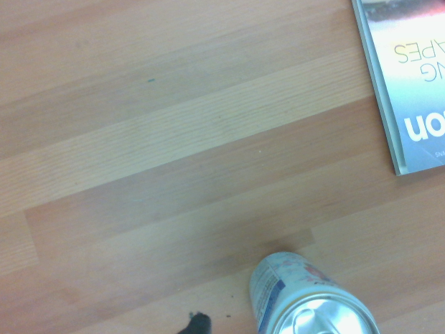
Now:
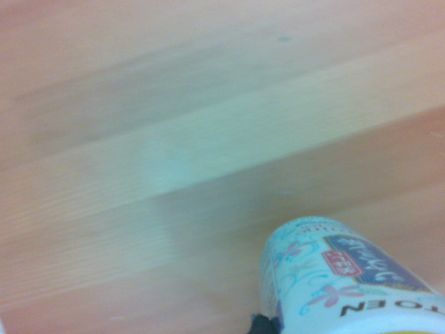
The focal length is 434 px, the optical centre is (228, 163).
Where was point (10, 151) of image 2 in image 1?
out of view
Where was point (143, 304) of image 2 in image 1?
[14, 299]
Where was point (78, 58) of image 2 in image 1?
out of view
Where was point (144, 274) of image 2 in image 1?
[14, 275]
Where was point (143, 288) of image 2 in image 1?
[14, 286]
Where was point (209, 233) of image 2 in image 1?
[68, 238]
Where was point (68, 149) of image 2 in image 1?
out of view
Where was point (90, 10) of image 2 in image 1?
out of view
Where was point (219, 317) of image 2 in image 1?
[77, 306]
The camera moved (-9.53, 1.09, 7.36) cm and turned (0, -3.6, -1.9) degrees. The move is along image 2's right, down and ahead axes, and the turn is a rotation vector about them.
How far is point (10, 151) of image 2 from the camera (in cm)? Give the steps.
Same point in image 1: out of view, so can't triangulate
Estimated depth: about 29.2 cm
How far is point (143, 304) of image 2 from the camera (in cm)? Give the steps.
Same point in image 1: (14, 299)
Lens distortion: small
With the camera's turn undone = (14, 299) rotated by (0, 3.6, 1.9) degrees = (43, 289)
Disparity in x = 43 - 143 = -100 px
Pixels from centre = 43 - 228 = -185 px
Depth = (focal length * move right - pixels from centre * move ahead) / disparity = (434 * (-9.53) - (-185) * 7.36) / (-100) = (-4136.02 - (-1361.6)) / (-100) = -2774.42 / (-100) = 27.7 cm
